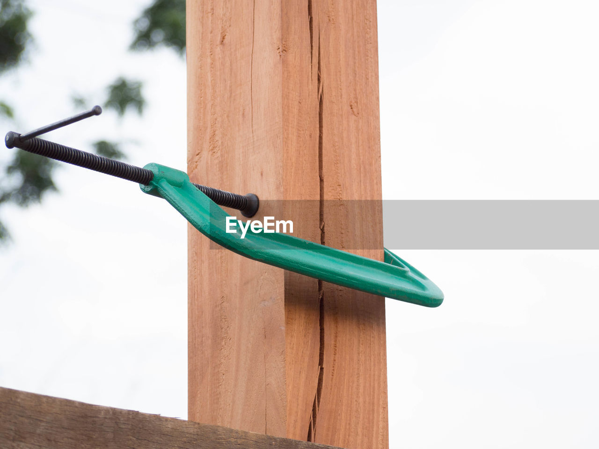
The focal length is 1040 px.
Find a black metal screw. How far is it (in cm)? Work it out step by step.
Pixel: (113, 165)
Endpoints: (10, 131), (258, 208)
Size in pixels = sqrt((258 - 10)**2 + (208 - 131)**2) = 260 px
Physical size ~ 20.4 cm
Distance = focal length * physical size / size in pixels = 1040 * 20.4 / 260 = 81.6 cm
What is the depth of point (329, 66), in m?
0.956
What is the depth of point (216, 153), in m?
0.944
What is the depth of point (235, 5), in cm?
96.0
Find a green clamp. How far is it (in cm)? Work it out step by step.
Pixel: (293, 247)
Endpoints: (139, 185), (439, 305)
Size in pixels = sqrt((439 - 139)**2 + (305 - 185)**2) = 323 px
Physical size ~ 26.7 cm
Distance = focal length * physical size / size in pixels = 1040 * 26.7 / 323 = 86.0 cm
